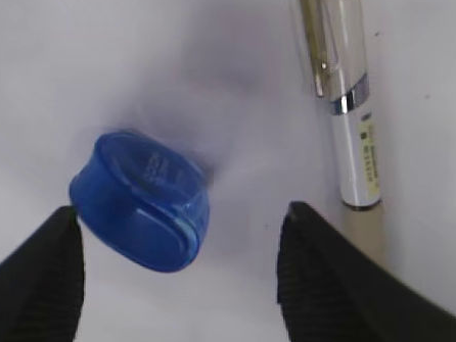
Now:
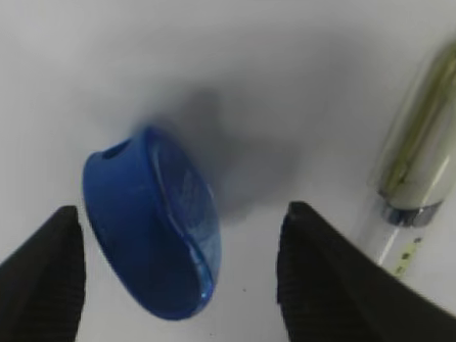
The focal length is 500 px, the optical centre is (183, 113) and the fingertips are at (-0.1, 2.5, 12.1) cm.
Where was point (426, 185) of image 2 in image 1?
[344, 68]
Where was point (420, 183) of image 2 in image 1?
[339, 69]
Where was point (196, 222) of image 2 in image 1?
[171, 191]
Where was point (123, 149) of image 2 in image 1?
[88, 166]
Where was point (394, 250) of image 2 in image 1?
[354, 136]
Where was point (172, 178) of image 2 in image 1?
[139, 165]
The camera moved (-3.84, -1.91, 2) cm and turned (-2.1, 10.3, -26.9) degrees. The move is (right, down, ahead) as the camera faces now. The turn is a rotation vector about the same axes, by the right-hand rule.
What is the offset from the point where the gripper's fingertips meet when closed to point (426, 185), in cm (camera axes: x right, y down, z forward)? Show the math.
In image 1: (344, 68)
Lens distortion: small
Without the rotation = (344, 68) rotated by (2.1, -10.3, 26.9) degrees = (259, 107)
Disparity in x = 259 - 426 = -167 px
Pixels from centre = 259 - 183 = 76 px
Depth = (focal length * move right - pixels from centre * move ahead) / disparity = (500 * (-3.84) - 76 * 2) / (-167) = (-1920 - 152) / (-167) = -2072 / (-167) = 12.4 cm
Right of the camera = (x - centre x) * depth / focal length = (426 - 183) * 12.4 / 500 = 6.0 cm
Down from the camera = (y - centre y) * depth / focal length = (185 - 113) * 12.4 / 500 = 1.8 cm
Offset = (right, down, depth) - fingertips = (6.0, 1.8, 12.4) - (-0.1, 2.5, 12.1) = (6.1, -0.7, 0.3) cm
If I closed now, would that point be between the fingertips? no
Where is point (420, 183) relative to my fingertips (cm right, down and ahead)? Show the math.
In image 1: (339, 69)
Lens distortion: small
Without the rotation = (339, 69) rotated by (2.1, -10.3, 26.9) degrees = (255, 106)
Disparity in x = 255 - 420 = -165 px
Pixels from centre = 255 - 183 = 72 px
Depth = (focal length * move right - pixels from centre * move ahead) / disparity = (500 * (-3.84) - 72 * 2) / (-165) = (-1920 - 144) / (-165) = -2064 / (-165) = 12.5 cm
Right of the camera = (x - centre x) * depth / focal length = (420 - 183) * 12.5 / 500 = 5.9 cm
Down from the camera = (y - centre y) * depth / focal length = (183 - 113) * 12.5 / 500 = 1.8 cm
Offset = (right, down, depth) - fingertips = (5.9, 1.8, 12.5) - (-0.1, 2.5, 12.1) = (6.0, -0.7, 0.4) cm
If I closed now, would that point be between the fingertips? no
